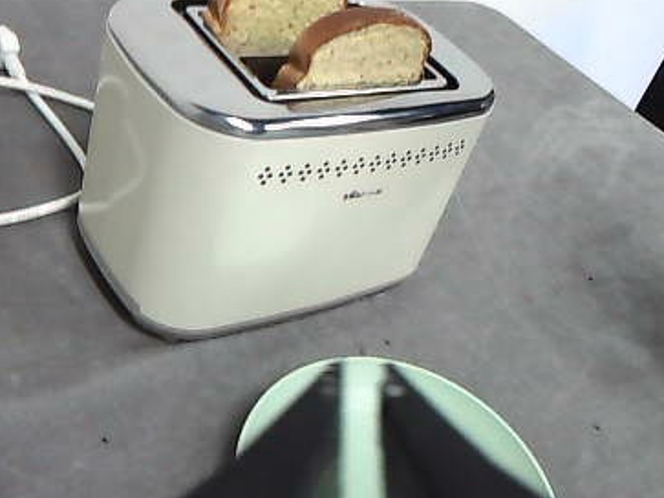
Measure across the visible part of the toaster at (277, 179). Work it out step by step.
True size ~ 24.9 cm
Edges: (86, 152), (448, 203)
Apparent size = sqrt((448 - 86)**2 + (203 - 152)**2) = 366 px
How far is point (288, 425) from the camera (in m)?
0.11
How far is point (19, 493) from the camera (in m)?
0.43
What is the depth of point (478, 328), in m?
0.65
